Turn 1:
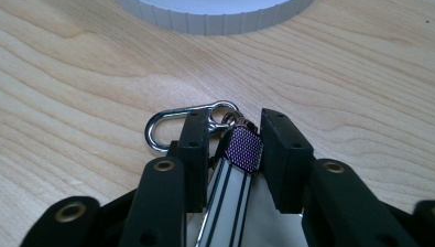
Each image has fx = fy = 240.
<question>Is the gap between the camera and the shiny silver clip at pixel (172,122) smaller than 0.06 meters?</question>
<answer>no</answer>
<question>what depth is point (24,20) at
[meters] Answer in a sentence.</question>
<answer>It's about 0.145 meters away.</answer>
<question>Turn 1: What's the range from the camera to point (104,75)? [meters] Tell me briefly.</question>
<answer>Around 0.131 meters.</answer>
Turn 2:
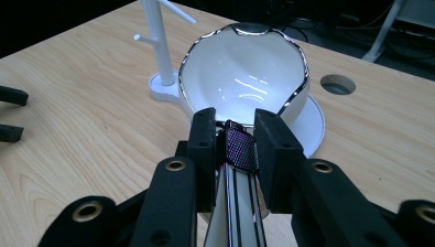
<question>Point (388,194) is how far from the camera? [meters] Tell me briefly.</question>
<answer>Around 0.242 meters.</answer>
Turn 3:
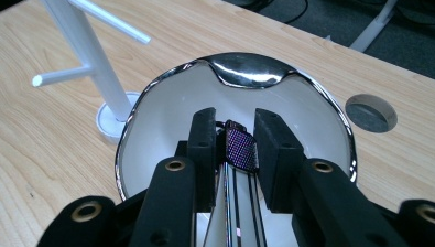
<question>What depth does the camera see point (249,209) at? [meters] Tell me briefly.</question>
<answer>Approximately 0.079 meters.</answer>
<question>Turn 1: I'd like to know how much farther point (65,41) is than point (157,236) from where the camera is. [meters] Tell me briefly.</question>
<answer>Roughly 0.092 meters farther from the camera.</answer>
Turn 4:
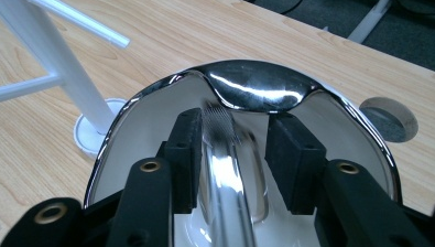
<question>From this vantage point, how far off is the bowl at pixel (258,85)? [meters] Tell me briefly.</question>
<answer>About 0.096 meters.</answer>
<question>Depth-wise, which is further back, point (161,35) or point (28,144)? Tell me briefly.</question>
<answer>Point (161,35), I'd say.</answer>
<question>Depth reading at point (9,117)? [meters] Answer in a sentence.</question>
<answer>The camera is 0.237 meters from point (9,117).</answer>
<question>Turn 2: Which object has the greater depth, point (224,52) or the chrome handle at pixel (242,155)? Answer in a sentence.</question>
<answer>Point (224,52) is further away.</answer>
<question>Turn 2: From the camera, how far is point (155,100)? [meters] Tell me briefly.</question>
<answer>Roughly 0.357 meters from the viewpoint.</answer>
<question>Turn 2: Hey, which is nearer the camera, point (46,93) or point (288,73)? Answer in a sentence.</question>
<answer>That's point (288,73).</answer>
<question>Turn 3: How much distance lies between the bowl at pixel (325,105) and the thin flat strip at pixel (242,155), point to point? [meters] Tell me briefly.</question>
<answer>Close to 0.061 meters.</answer>
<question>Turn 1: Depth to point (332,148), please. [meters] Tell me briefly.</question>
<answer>Estimated at 0.117 meters.</answer>
